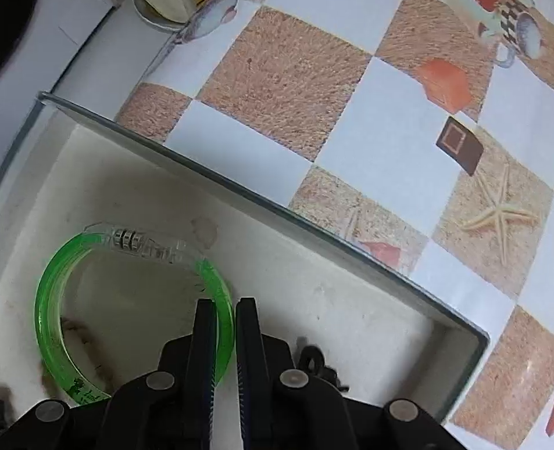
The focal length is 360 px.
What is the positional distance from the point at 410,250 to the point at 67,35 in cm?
90.1

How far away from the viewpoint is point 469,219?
153mm

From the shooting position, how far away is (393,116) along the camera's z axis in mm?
157

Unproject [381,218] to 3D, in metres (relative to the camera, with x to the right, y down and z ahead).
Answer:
(0.046, -0.003, 0.153)

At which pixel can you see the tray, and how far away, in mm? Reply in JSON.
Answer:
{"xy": [173, 165], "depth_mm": 133}

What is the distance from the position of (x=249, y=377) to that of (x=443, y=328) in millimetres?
104

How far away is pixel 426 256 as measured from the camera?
151mm

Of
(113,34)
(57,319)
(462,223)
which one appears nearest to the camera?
(57,319)

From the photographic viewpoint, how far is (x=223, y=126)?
15.8 centimetres

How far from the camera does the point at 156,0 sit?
0.642 metres

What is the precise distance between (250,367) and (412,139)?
0.126 meters

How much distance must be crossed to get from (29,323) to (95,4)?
2.929 ft

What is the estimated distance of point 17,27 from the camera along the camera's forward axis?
517 mm

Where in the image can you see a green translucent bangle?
[46,306]

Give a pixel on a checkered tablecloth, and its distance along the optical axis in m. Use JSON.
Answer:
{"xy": [435, 56], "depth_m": 0.161}

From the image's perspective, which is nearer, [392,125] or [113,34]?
[392,125]

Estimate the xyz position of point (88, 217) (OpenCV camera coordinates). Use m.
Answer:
(-0.088, -0.003, 0.151)

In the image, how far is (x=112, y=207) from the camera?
15.2cm

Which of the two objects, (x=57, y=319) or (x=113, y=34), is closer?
(x=57, y=319)

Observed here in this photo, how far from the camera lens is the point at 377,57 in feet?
0.527
